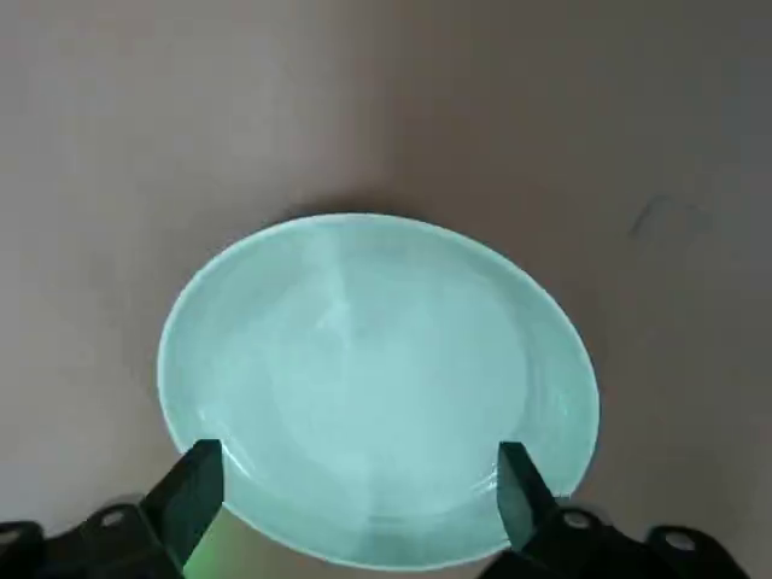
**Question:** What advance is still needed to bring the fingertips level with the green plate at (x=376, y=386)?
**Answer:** 6.9 cm.

